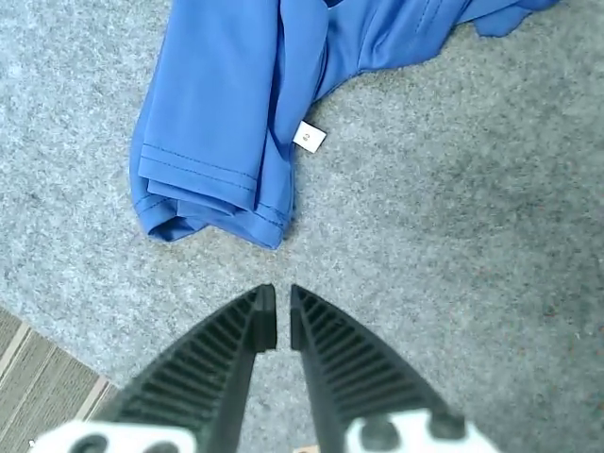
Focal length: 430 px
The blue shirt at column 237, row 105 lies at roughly 19.2 cm from the camera.
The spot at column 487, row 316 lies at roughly 23.1 cm from the camera.
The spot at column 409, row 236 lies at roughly 21.8 cm from the camera.
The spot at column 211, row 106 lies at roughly 19.2 cm from the camera.
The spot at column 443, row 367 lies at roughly 23.8 cm from the camera.
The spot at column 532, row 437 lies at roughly 25.1 cm from the camera.
